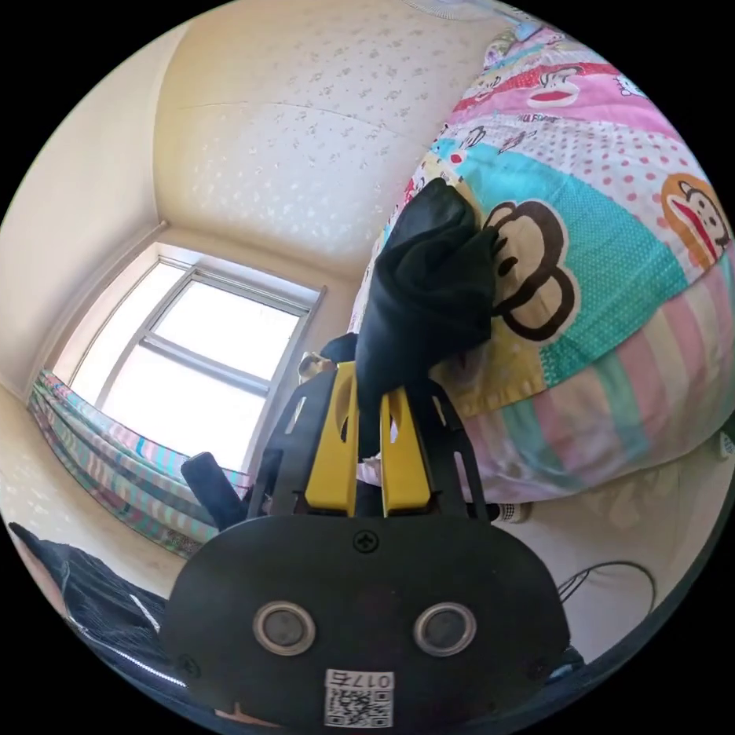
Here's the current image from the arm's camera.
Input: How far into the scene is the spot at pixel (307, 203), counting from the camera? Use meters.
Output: 1.52
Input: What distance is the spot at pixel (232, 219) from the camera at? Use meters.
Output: 1.64
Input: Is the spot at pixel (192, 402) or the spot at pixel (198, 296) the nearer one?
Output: spot at pixel (192, 402)
